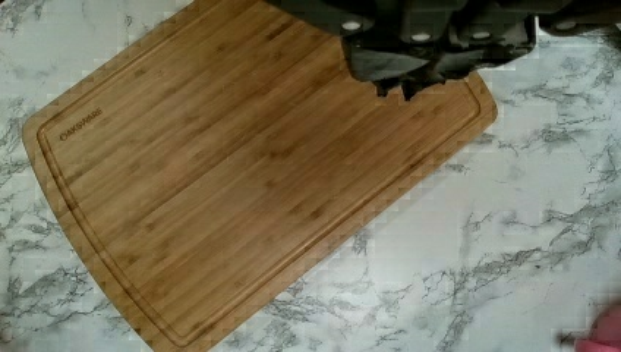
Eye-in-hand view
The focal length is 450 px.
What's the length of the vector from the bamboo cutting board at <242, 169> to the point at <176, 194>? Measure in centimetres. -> The distance is about 6.8 cm.
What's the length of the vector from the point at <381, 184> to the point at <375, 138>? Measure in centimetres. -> The distance is about 4.5 cm.
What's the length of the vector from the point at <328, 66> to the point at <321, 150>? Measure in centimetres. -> The distance is about 8.8 cm.
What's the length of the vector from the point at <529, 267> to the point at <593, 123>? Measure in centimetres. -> The distance is about 16.0 cm.
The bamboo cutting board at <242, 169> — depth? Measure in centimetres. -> I'd say 44.4 cm.
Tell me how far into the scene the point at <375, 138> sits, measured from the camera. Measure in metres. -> Close to 0.446 m.
